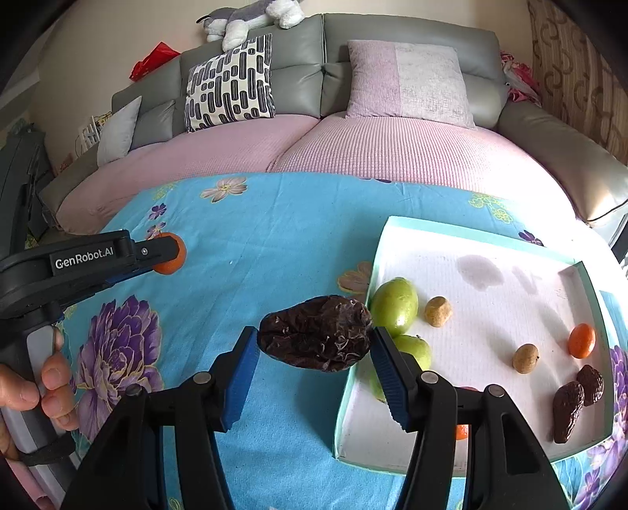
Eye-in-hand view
With axes x right, y down, z forward, give the vector in cm that goes from the camera to the dark wrinkled date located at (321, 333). (0.4, 2.7, 10.0)
